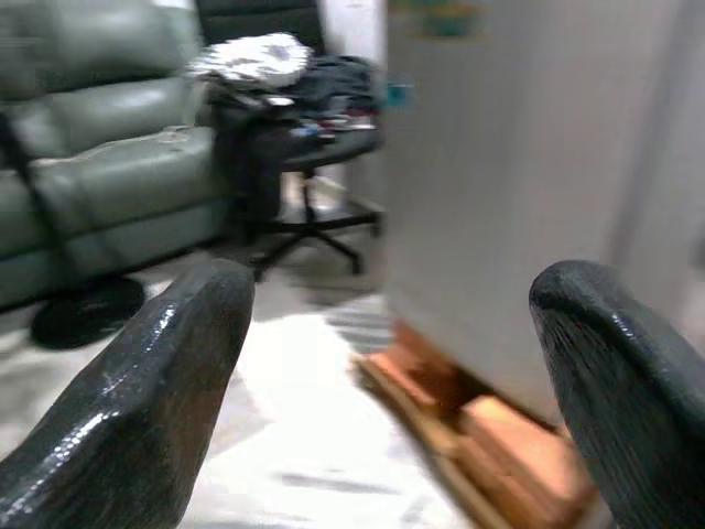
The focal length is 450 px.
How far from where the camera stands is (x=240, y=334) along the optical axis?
0.094 metres

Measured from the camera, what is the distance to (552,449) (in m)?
0.704

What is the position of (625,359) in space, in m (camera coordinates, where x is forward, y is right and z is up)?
(0.069, 0.043, -0.016)

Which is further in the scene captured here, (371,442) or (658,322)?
(371,442)

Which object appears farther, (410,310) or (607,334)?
(410,310)

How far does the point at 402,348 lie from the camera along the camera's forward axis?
108.1 centimetres

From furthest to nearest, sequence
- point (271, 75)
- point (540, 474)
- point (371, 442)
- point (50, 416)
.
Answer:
point (271, 75)
point (371, 442)
point (540, 474)
point (50, 416)

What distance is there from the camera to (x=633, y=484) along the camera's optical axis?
0.069 meters

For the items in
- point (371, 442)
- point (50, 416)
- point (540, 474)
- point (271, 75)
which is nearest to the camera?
point (50, 416)

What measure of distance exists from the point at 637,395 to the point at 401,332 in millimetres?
1029

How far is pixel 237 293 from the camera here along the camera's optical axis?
89mm

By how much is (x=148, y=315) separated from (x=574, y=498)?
76.7 cm

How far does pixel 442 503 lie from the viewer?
0.825 metres

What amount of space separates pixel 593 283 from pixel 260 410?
1.041 meters

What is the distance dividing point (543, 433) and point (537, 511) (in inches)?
4.66

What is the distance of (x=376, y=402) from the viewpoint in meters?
1.023

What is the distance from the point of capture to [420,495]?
840 millimetres

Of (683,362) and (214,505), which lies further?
(214,505)

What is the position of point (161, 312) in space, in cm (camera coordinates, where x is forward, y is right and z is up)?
(7.1, -3.0, -0.9)

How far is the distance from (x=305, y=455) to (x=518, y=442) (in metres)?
0.432

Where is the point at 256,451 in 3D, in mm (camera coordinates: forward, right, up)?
(939, -201, -407)

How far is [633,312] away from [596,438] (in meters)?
0.023

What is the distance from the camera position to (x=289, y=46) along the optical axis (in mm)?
1361
